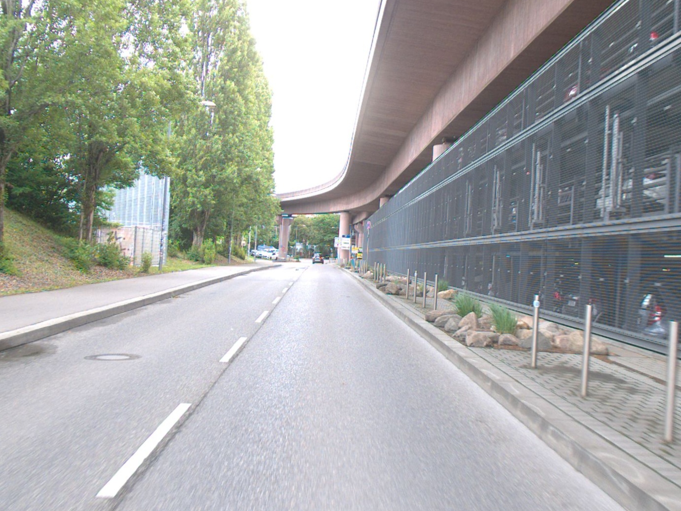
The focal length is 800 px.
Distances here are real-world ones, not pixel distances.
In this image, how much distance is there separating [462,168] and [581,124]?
48.1 feet

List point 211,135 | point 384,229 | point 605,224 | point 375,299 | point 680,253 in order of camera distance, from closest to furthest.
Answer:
point 680,253 → point 605,224 → point 375,299 → point 211,135 → point 384,229

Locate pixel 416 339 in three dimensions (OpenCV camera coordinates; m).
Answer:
(1.39, 1.47, 14.62)

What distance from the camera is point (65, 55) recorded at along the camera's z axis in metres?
23.3

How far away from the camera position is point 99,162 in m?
34.3

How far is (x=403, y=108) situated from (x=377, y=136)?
44.9 ft

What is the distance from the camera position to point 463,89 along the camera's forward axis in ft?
117

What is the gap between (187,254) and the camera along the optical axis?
63.6m

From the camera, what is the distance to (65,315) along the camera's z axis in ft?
50.7

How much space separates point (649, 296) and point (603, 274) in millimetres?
2380

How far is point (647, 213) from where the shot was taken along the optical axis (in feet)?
43.5

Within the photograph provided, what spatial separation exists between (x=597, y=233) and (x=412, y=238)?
3338 centimetres

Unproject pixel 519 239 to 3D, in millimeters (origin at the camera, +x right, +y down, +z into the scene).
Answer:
(4797, -416, 21357)

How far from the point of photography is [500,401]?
8569 mm

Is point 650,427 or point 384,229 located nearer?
point 650,427

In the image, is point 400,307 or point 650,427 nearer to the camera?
point 650,427

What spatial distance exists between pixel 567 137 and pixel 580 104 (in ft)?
3.44

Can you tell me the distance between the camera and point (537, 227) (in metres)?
19.8

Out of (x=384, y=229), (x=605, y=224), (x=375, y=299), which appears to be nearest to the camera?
(x=605, y=224)

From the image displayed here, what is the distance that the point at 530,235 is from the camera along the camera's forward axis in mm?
20145

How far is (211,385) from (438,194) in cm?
2977

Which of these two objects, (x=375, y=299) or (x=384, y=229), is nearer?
(x=375, y=299)

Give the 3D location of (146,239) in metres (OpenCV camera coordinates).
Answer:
(-10.99, -0.87, 45.30)
